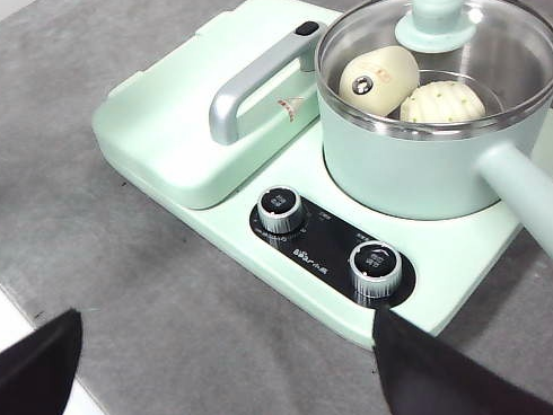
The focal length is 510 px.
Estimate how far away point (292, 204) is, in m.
0.373
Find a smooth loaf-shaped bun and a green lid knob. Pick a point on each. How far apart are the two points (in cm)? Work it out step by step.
Smooth loaf-shaped bun: at (379, 79), depth ≈ 35.9 cm
Green lid knob: at (437, 26), depth ≈ 31.6 cm
Gap across the image ≈ 3.1 cm
Depth gap = 35.9 - 31.6 = 4.3 cm
Straight-line distance = √(gap across the image² + depth gap²) = √(3.1² + 4.3²) = 5.3 cm
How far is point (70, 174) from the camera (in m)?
0.554
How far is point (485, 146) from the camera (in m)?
0.310
